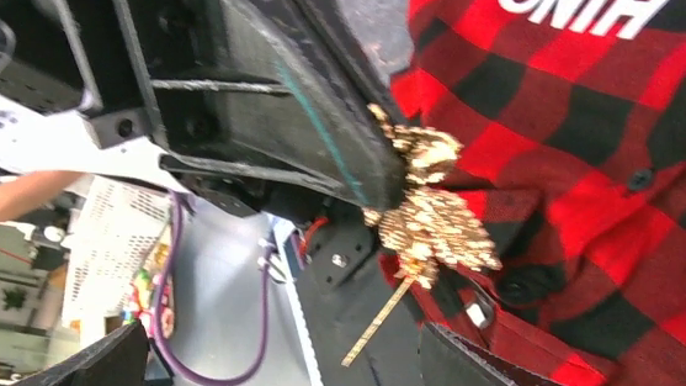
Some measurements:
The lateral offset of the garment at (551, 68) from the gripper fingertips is 15 cm right.
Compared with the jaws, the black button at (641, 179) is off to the right.
